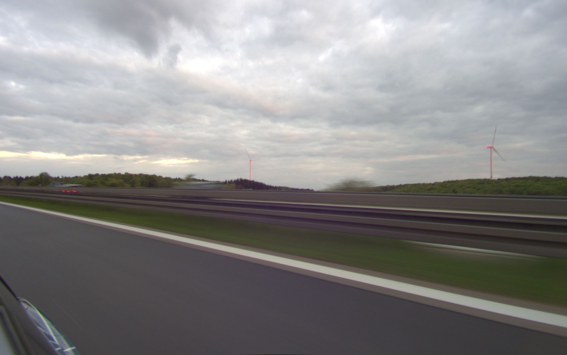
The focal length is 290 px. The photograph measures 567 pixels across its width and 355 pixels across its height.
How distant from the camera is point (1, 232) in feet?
29.3

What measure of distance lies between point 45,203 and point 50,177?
7025 cm

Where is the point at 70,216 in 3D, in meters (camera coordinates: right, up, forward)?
(-9.39, -1.74, 13.27)

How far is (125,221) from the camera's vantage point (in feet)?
36.4

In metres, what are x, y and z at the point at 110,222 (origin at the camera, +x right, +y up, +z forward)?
(-6.24, -1.65, 10.91)

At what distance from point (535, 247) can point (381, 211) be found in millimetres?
3628

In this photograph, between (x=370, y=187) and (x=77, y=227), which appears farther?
(x=370, y=187)

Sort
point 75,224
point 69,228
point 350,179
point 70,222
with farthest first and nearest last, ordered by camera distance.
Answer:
1. point 350,179
2. point 70,222
3. point 75,224
4. point 69,228

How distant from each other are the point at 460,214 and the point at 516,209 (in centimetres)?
246

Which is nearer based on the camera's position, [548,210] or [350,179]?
[548,210]

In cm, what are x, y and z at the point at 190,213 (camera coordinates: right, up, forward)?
(-262, -107, 870)

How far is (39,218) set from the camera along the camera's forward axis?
490 inches

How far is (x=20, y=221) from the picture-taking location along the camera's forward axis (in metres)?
11.6

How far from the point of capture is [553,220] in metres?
5.44

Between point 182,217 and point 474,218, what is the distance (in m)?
8.12

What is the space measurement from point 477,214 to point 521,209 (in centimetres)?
233

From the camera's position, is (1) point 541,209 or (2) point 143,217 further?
(2) point 143,217

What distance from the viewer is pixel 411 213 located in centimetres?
697

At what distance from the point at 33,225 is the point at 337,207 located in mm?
10484

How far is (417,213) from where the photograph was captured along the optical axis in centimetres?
696

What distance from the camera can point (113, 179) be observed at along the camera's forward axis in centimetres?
5923

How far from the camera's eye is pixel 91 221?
11280mm

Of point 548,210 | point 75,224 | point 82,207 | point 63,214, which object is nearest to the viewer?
point 548,210
